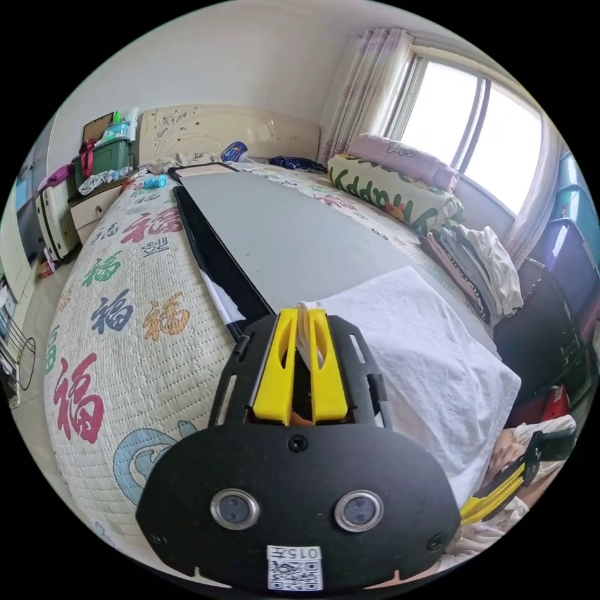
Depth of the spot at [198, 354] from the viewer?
The depth is 325mm.

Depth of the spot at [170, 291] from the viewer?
The depth is 405mm.

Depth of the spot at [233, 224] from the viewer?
The depth is 683mm.

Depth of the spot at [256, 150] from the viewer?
The depth is 2658mm.

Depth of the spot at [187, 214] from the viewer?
The depth is 709mm.

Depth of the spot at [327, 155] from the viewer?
The depth is 3070mm.

